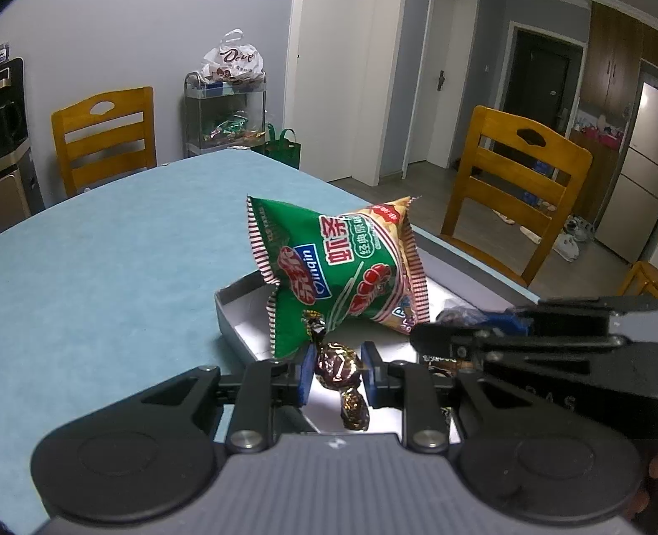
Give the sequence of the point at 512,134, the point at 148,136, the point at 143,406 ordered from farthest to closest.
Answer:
the point at 148,136, the point at 512,134, the point at 143,406

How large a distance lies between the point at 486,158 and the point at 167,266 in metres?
0.964

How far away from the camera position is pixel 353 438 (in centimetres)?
5.9

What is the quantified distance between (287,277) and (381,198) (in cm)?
215.7

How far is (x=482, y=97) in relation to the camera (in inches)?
114.43

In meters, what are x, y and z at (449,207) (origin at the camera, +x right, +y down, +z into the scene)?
(0.422, -0.211, 1.015)

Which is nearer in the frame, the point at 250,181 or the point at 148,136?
the point at 250,181

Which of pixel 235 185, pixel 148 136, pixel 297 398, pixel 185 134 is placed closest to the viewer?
pixel 297 398

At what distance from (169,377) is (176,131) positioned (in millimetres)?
1366

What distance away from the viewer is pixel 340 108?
1.939 metres

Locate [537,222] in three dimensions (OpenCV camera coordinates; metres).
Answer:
(0.653, -0.146, 0.810)

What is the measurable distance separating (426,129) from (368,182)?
3.744ft

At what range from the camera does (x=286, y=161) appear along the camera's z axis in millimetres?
1547

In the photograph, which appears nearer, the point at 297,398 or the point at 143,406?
the point at 143,406

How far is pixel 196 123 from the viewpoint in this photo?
1.163 metres

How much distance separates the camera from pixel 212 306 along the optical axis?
9.33 inches

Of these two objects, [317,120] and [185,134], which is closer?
[185,134]

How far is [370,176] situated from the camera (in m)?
2.378

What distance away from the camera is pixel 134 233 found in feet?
1.027

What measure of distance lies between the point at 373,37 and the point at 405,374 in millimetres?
2373

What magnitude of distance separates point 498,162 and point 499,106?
10.254 ft

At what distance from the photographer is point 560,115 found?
2.484 m

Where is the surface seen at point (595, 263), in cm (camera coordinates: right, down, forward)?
(220.7, -4.1, 186.6)
